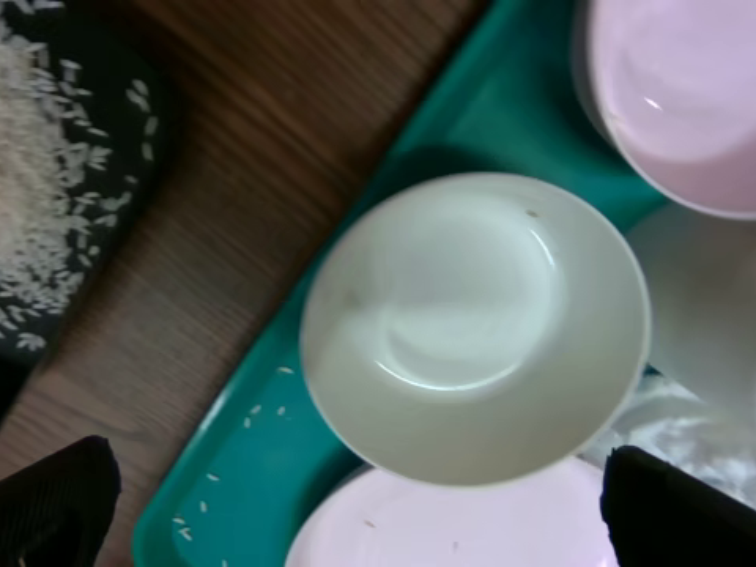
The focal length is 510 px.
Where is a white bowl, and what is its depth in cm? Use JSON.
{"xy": [478, 323], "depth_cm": 22.1}
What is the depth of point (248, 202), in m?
0.21
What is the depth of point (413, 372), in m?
0.23
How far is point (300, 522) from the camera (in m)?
0.26
